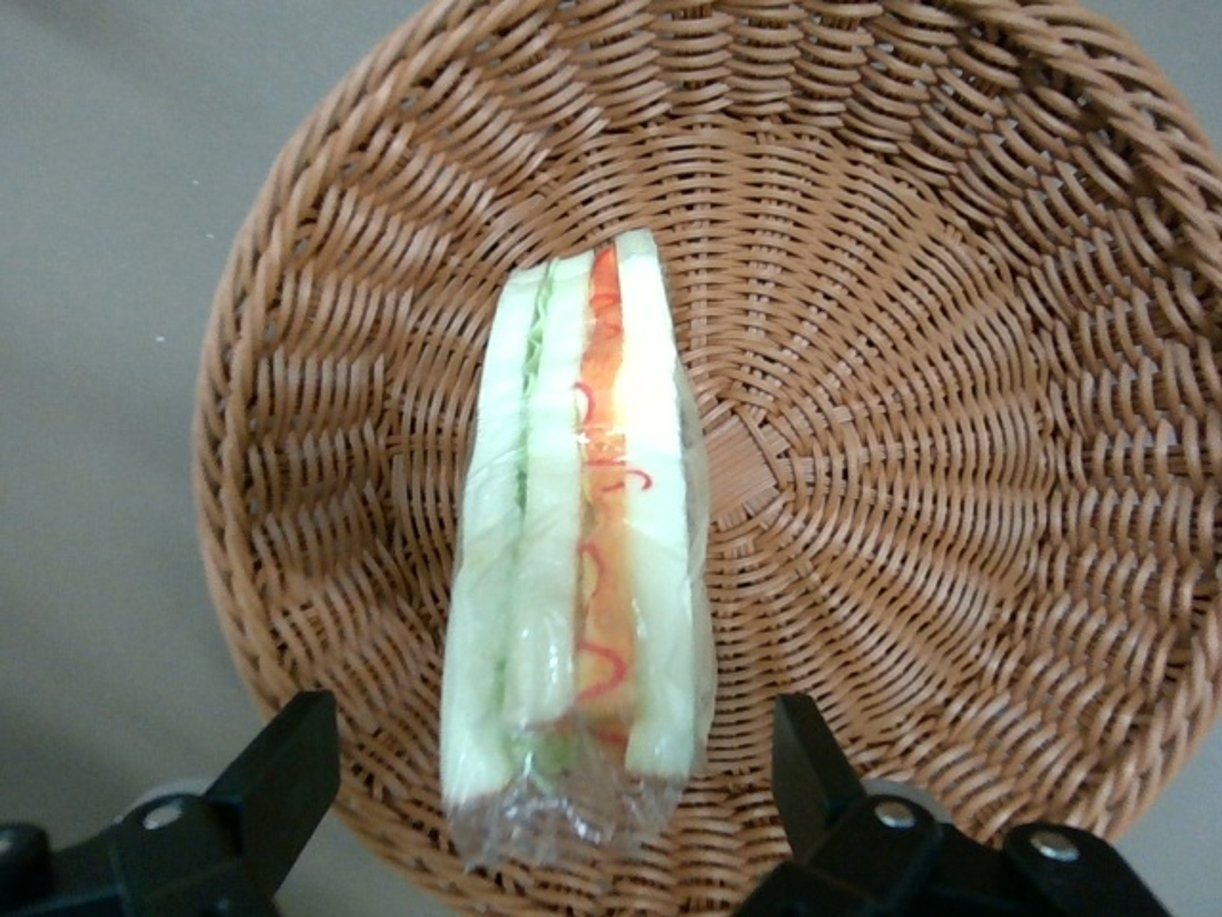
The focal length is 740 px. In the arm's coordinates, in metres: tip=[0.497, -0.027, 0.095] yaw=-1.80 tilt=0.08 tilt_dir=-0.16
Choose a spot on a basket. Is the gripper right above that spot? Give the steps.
Basket: at (936, 218)
Where the gripper would land: (561, 705)
Gap right in the picture ≈ 0.114 m
Gap up in the picture ≈ 0.123 m
Picture right, in the arm's axes = (cos(yaw), sin(yaw)) = (cos(-1.80), sin(-1.80)) = (-0.227, -0.974)
Picture up, in the arm's axes = (-sin(yaw), cos(yaw)) = (0.974, -0.227)
Move = gap right × picture right + gap up × picture up = 0.114 × (-0.227, -0.974) + 0.123 × (0.974, -0.227) = (0.094, -0.139) m
New position = tip + move = (0.497, -0.027) + (0.094, -0.139) = (0.591, -0.166) m
Length of the move = √(0.094² + (-0.139)²) = 0.168 m
Lined up (within 0.02 m)? 0.168 ≥ 0.02, so no
